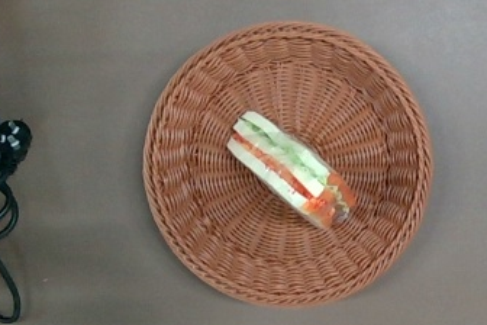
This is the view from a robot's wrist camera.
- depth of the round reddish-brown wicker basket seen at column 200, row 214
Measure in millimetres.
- 620 mm
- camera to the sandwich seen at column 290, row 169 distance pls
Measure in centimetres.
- 51.9 cm
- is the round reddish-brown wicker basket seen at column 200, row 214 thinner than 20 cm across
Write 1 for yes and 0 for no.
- 0
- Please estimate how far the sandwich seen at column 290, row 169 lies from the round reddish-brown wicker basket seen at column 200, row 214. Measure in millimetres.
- 150 mm
